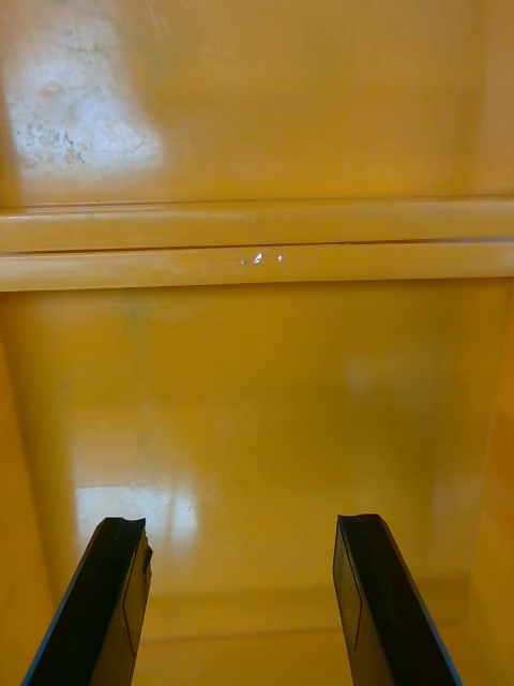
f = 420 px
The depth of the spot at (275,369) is 25.7 centimeters.
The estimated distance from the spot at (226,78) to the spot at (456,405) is 23.6 centimeters.
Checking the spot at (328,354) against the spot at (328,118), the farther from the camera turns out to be the spot at (328,354).
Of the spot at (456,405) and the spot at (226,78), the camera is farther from the spot at (456,405).
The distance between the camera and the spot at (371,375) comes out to 26.1 centimeters.
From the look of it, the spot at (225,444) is 26.9 centimeters from the camera.
